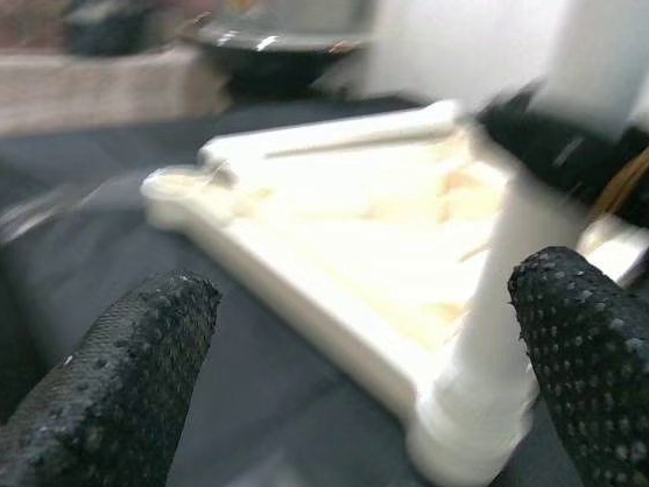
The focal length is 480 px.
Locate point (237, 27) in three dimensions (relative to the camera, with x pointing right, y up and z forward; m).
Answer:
(-0.178, 0.440, 0.960)

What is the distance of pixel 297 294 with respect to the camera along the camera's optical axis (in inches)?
13.86

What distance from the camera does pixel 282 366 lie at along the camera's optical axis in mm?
318

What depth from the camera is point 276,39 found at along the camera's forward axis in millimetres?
899

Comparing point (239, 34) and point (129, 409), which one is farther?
point (239, 34)

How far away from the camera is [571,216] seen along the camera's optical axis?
18.8 centimetres

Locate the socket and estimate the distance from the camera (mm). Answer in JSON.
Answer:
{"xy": [468, 429], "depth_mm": 245}

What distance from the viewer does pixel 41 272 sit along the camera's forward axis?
1.291 feet

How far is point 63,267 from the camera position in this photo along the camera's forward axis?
1.310 ft

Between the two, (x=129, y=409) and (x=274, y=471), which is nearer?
(x=129, y=409)

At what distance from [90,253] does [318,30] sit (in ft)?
2.165

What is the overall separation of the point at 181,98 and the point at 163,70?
2.84 inches

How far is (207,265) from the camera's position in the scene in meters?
0.412

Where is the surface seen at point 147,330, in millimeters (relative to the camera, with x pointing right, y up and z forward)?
(-27, -13, 72)

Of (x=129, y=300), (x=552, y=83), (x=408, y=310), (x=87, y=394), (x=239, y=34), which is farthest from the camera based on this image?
(x=239, y=34)

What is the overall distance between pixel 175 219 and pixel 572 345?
1.373ft

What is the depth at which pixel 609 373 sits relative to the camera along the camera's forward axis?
0.069m

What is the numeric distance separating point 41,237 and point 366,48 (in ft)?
2.462
